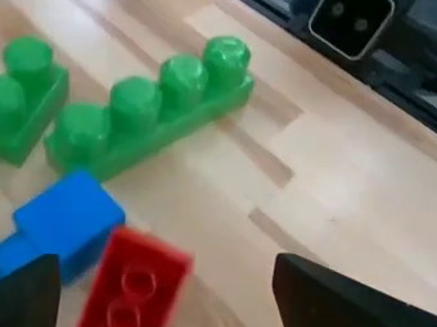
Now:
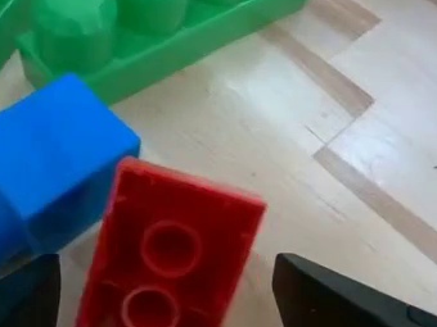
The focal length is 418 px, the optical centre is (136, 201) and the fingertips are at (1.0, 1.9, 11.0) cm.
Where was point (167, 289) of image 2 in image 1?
[135, 308]
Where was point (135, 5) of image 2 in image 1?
[122, 117]
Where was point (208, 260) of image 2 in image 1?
[158, 291]
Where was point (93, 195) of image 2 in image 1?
[96, 248]
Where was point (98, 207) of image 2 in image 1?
[98, 256]
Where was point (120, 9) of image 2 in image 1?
[112, 121]
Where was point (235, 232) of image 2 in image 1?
[175, 276]
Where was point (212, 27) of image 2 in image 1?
[177, 124]
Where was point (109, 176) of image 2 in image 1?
[106, 235]
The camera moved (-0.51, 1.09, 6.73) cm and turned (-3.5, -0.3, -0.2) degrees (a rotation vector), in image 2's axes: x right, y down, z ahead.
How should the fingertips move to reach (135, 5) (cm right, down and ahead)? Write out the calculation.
Same point in image 1: (122, 117)
Lens distortion: small
Without the rotation = (122, 117) rotated by (3.5, 0.3, 0.2) degrees = (124, 90)
Shift in y = 90 - 5 = 85 px
Pixels from centre = 90 - 201 = -111 px
Depth = (focal length · move down - pixels from centre · move ahead) / shift = (418 · 1.09 - (-111) · 6.73) / 85 = (455.62 - (-747.03)) / 85 = 1202.65 / 85 = 14.1 cm
Right of the camera = (x - centre x) · depth / focal length = (135 - 136) · 14.1 / 418 = 0.0 cm
Down from the camera = (y - centre y) · depth / focal length = (5 - 201) · 14.1 / 418 = -6.6 cm
Offset = (right, down, depth) - fingertips = (0.0, -6.6, 14.1) - (1.0, 1.9, 11.0) = (-1.0, -8.5, 3.1) cm
Between the fingers? no
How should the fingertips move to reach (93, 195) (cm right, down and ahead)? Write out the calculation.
Same point in image 1: (96, 248)
Lens distortion: small
Without the rotation = (96, 248) rotated by (3.5, 0.3, 0.2) degrees = (98, 222)
Shift in y = 222 - 195 = 27 px
Pixels from centre = 222 - 201 = 21 px
Depth = (focal length · move down - pixels from centre · move ahead) / shift = (418 · 1.09 - 21 · 6.73) / 27 = (455.62 - 141.33) / 27 = 314.29 / 27 = 11.6 cm
Right of the camera = (x - centre x) · depth / focal length = (93 - 136) · 11.6 / 418 = -1.2 cm
Down from the camera = (y - centre y) · depth / focal length = (195 - 201) · 11.6 / 418 = -0.2 cm
Offset = (right, down, depth) - fingertips = (-1.2, -0.2, 11.6) - (1.0, 1.9, 11.0) = (-2.2, -2.1, 0.6) cm
Between the fingers? maybe
